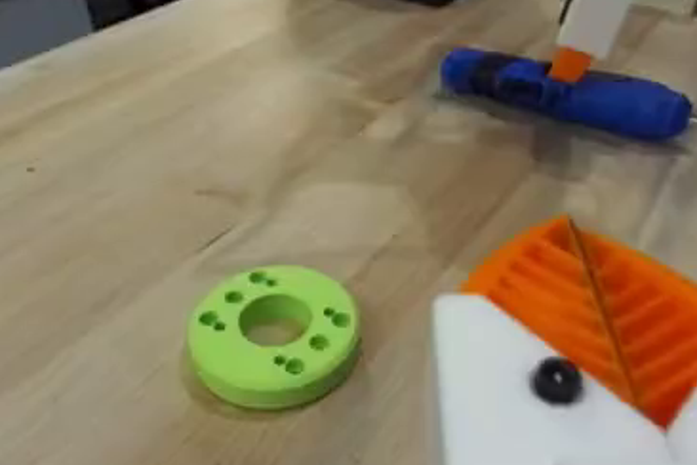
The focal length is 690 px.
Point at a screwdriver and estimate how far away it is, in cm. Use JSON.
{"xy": [625, 105], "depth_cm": 54.8}
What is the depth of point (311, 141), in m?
0.545
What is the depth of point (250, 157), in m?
0.524
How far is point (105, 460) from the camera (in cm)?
31.9
